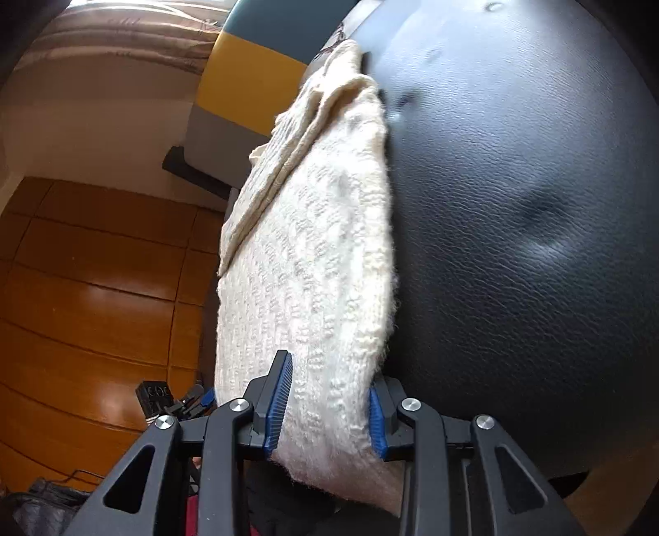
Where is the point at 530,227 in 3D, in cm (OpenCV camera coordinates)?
(7.7, -2.2, 7.0)

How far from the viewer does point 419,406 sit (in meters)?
0.075

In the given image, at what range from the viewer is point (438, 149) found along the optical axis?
0.114 metres

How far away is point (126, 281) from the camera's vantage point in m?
1.192

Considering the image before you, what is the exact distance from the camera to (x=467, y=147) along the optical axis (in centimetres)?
9.8

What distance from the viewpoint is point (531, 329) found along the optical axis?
65mm

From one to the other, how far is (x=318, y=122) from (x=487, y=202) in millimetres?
194

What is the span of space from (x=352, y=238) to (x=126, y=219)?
186.0 cm

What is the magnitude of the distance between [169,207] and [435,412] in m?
1.969

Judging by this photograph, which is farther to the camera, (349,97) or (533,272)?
(349,97)

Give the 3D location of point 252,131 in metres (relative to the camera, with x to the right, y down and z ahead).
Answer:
(-0.322, -0.691, 0.937)

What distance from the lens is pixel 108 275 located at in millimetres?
1129

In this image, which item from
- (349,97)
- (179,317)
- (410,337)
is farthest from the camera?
(179,317)

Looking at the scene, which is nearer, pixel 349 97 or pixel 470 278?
pixel 470 278

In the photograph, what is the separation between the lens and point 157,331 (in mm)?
1209

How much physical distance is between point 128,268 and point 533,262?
1.735m

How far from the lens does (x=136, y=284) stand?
122.6 centimetres
